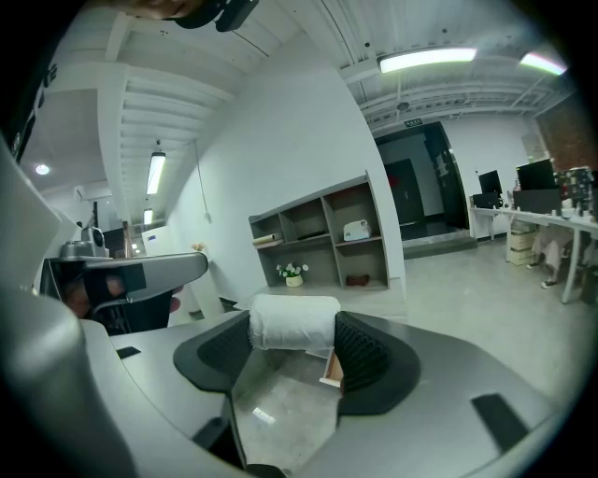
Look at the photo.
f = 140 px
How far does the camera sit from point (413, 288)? About 1.47 meters
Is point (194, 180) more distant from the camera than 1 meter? Yes
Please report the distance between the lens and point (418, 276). About 1.67 meters
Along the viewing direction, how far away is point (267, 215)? About 1.01 meters
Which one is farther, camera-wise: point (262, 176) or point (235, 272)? Point (235, 272)
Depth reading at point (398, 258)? About 0.67 meters
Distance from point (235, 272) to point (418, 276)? About 2.48 meters
